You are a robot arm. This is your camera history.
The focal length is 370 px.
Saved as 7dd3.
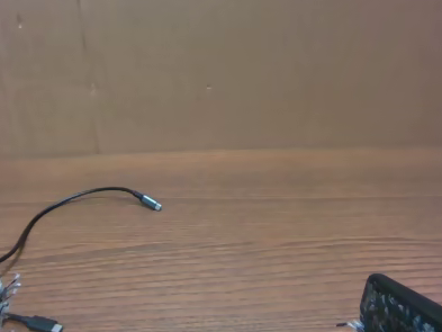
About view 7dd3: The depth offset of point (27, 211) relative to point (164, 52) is -9.9 centimeters.
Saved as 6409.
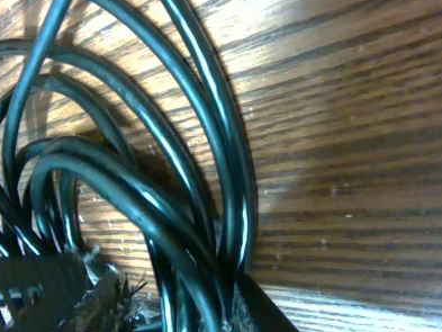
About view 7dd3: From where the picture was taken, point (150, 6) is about 52.7 centimeters away.
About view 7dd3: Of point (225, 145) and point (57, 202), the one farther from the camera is point (225, 145).
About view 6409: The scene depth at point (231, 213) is 9.0 centimeters.
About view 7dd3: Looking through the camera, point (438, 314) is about 7.4 centimeters away.
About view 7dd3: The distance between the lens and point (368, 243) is 41.1 centimeters.
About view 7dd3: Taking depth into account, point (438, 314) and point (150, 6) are 54.5 centimeters apart.
